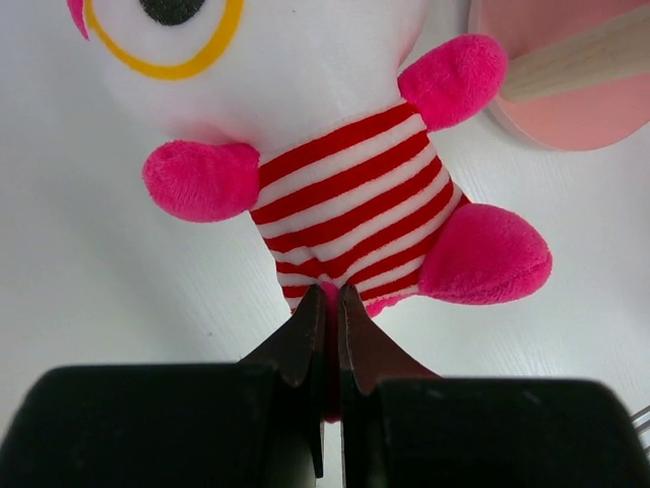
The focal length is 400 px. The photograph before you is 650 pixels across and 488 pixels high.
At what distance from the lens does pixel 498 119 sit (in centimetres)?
30.5

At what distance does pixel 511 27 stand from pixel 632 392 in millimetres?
371

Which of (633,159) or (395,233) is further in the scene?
(633,159)

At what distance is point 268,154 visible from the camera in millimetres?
130

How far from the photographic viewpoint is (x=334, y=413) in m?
0.122

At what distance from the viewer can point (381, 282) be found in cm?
14.5

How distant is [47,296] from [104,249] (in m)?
0.055

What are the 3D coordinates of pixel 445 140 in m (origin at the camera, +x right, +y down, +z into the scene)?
(0.091, -0.082, 0.314)

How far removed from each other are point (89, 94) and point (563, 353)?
0.450 meters

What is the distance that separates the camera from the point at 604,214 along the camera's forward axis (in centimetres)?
35.1

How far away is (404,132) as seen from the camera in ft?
0.433

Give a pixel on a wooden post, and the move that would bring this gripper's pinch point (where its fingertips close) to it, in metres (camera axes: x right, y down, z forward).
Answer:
(569, 60), offset (0.132, -0.121, 0.068)

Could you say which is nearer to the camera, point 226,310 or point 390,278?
point 390,278

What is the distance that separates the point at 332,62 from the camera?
0.117 meters

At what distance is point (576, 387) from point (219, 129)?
11.8cm

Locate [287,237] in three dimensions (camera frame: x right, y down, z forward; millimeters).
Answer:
(-15, -3, 139)

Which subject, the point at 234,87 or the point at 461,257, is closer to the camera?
the point at 234,87

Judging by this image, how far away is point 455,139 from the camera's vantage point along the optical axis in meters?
0.315
